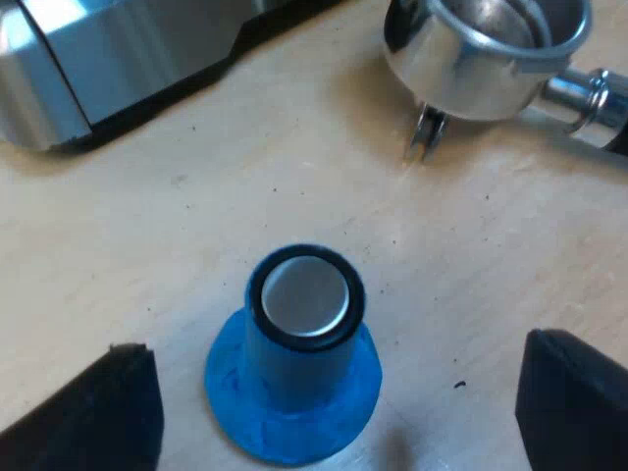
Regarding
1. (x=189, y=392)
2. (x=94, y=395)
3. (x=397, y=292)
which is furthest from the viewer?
(x=397, y=292)

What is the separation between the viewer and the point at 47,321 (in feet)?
0.600

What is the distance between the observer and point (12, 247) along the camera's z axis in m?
0.193

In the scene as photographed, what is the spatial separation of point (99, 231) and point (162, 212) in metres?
0.021

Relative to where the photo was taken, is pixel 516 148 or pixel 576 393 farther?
pixel 516 148

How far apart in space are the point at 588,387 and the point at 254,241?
130 mm

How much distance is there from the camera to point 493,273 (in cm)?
20.7

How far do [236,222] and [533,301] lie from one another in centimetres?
10.5

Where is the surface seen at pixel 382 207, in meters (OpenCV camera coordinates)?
(0.022, -0.016, 0.215)

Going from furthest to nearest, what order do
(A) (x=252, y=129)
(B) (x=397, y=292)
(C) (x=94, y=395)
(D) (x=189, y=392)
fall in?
(A) (x=252, y=129)
(B) (x=397, y=292)
(D) (x=189, y=392)
(C) (x=94, y=395)

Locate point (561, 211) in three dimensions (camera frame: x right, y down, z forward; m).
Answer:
(0.089, -0.015, 0.223)

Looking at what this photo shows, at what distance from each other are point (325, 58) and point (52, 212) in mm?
122

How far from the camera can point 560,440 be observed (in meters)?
0.103

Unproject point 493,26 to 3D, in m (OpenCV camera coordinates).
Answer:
(0.058, -0.076, 0.202)

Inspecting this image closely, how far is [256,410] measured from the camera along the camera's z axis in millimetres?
158

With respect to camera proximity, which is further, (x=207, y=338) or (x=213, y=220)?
(x=213, y=220)

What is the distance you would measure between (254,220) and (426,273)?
62 millimetres

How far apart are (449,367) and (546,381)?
8.3 centimetres

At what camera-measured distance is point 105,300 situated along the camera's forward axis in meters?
0.188

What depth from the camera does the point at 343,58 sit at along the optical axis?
0.248 metres

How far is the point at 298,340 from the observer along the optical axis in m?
0.116

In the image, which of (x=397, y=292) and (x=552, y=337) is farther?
(x=397, y=292)

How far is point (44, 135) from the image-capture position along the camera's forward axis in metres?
0.188
